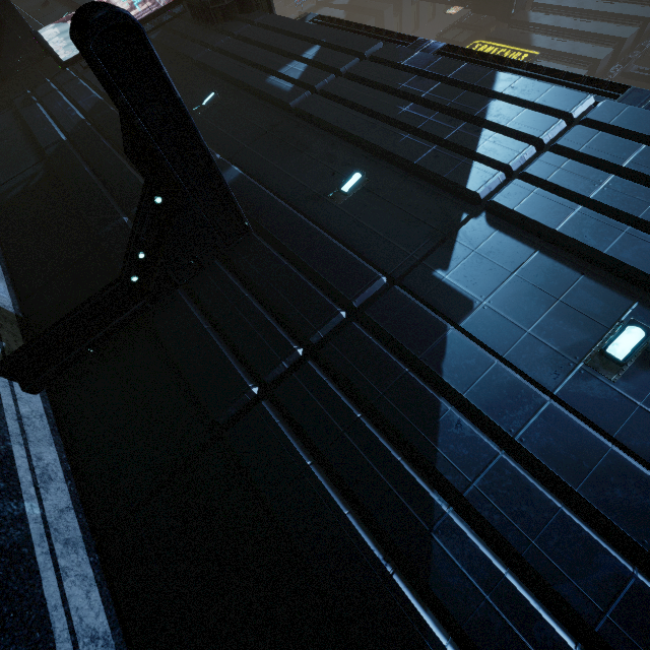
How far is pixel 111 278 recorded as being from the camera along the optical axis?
724 cm

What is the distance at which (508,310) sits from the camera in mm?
5027

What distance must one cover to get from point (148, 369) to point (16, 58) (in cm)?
1897

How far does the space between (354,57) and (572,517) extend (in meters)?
11.5

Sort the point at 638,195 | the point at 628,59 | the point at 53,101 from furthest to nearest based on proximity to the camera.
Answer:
the point at 628,59 → the point at 53,101 → the point at 638,195

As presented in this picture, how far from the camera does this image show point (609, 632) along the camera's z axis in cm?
308

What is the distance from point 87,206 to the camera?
845 cm

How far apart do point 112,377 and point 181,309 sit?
1736mm

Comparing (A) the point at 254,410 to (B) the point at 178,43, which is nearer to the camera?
(A) the point at 254,410

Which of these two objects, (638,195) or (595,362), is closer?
(595,362)

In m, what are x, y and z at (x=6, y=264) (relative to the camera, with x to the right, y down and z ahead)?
(-8.20, -1.56, 8.37)

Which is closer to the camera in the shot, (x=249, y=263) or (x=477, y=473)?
(x=477, y=473)

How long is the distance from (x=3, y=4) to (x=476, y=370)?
22.9 m

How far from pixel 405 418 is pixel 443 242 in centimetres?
348

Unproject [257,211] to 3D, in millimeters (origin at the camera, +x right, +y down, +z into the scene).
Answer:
(-1454, -2438, 6996)

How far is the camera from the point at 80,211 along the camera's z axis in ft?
28.1

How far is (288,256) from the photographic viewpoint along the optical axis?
6.33 metres

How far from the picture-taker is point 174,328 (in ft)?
19.4

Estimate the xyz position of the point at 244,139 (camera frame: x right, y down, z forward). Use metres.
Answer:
(-2.20, -5.05, 8.86)

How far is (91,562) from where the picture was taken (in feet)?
14.4

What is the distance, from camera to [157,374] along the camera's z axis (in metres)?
5.77

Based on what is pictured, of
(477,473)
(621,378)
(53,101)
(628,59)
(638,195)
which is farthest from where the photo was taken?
(628,59)

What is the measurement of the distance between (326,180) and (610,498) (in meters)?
7.12
